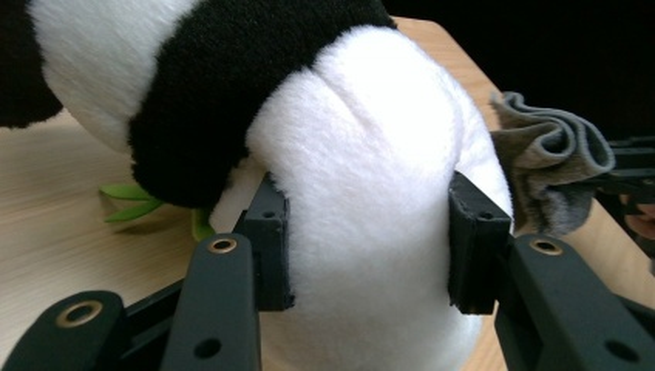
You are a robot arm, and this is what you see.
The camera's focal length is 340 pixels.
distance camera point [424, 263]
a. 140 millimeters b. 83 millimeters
b. 83 millimeters
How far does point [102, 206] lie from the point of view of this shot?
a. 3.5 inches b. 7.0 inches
b. 7.0 inches
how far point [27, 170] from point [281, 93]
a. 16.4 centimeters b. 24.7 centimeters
a. 16.4 centimeters
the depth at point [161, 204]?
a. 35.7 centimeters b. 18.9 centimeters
b. 18.9 centimeters
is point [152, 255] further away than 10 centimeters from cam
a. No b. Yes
b. Yes
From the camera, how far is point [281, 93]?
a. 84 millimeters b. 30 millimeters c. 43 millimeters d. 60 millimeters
a. 84 millimeters
